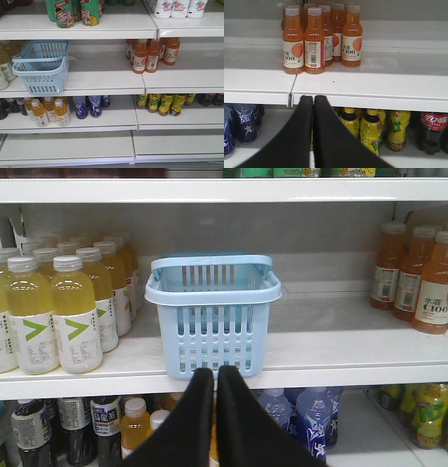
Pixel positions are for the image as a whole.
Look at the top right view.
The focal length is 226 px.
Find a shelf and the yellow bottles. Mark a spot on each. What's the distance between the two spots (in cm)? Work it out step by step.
Shelf: at (373, 86), depth ≈ 62.4 cm
Yellow bottles: at (371, 129), depth ≈ 68.2 cm
Offset in the image plane ≈ 13.8 cm
Depth offset = 68.2 - 62.4 = 5.8 cm
Straight-line distance = sqrt(offset in the image plane^2 + depth offset^2) = sqrt(13.8^2 + 5.8^2) = 15.0 cm
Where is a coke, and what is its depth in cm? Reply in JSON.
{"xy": [432, 122], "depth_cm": 73.5}
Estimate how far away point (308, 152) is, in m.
0.07
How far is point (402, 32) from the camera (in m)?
0.85
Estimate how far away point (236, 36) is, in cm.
91.1
